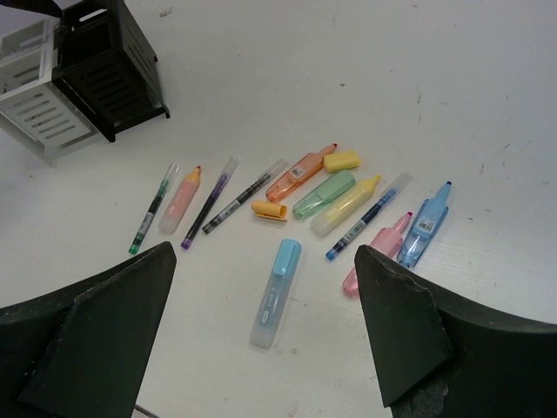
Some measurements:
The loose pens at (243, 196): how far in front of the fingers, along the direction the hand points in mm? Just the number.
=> 215
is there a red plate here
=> no
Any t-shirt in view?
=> no
